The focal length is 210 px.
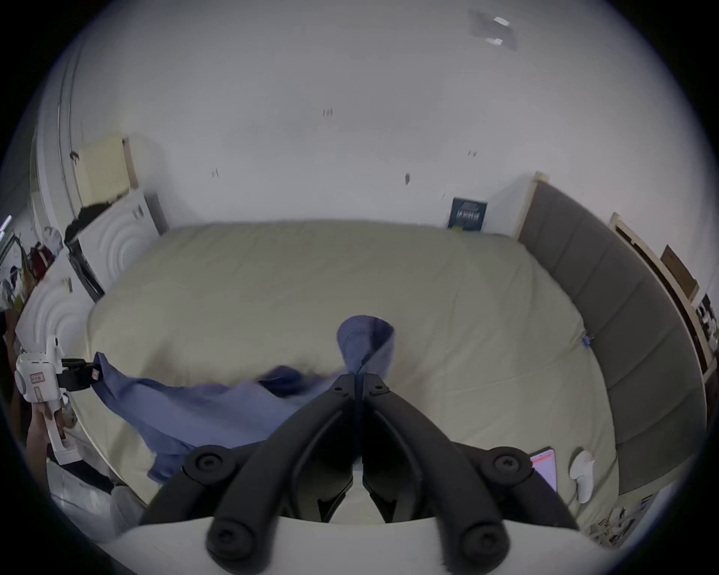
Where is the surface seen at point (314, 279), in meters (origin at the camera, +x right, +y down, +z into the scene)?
(-0.133, -0.024, 0.620)

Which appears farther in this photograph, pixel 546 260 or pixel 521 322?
pixel 546 260

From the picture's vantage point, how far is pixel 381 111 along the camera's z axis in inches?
26.00

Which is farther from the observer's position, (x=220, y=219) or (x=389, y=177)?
(x=220, y=219)

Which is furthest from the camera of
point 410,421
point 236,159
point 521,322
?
point 236,159

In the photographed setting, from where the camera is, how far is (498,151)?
679 millimetres

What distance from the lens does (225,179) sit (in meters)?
0.896

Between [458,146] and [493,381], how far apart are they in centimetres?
87.9

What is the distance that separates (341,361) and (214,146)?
1.191 m

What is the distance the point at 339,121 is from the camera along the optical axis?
2.319 ft

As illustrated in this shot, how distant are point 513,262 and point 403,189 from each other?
1.850ft

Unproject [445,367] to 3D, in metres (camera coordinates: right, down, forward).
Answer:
(0.184, 0.170, 0.412)

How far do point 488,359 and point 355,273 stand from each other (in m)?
0.437

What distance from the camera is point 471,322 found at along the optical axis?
1.618 feet

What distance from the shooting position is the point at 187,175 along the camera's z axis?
873mm

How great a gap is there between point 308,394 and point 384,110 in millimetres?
976

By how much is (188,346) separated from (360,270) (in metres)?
0.542

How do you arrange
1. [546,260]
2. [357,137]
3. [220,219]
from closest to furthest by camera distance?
1. [546,260]
2. [357,137]
3. [220,219]

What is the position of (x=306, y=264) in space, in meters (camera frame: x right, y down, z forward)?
(-0.171, -0.074, 0.673)

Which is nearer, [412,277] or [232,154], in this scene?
[412,277]

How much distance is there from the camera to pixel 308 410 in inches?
2.99

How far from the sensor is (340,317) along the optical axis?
0.514 meters

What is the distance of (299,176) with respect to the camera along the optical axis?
2.889 ft
